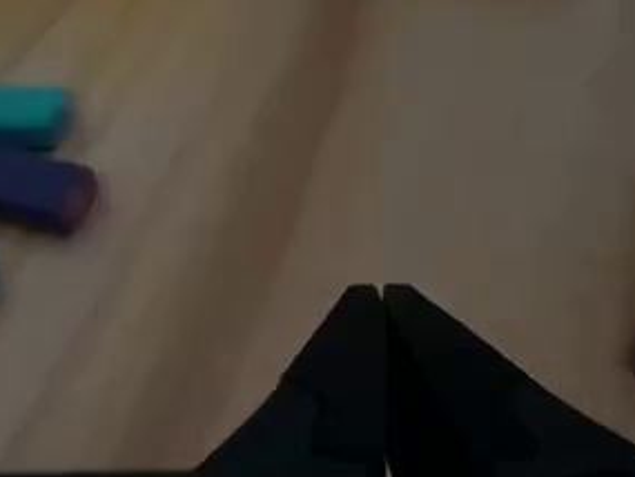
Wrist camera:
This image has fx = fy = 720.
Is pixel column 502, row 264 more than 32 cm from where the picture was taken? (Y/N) N
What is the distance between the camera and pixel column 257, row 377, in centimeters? 21.1
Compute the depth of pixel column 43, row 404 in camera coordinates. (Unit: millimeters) 208
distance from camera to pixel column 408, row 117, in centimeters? 27.9
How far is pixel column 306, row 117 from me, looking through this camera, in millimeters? 281
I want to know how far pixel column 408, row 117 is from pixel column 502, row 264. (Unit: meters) 0.076
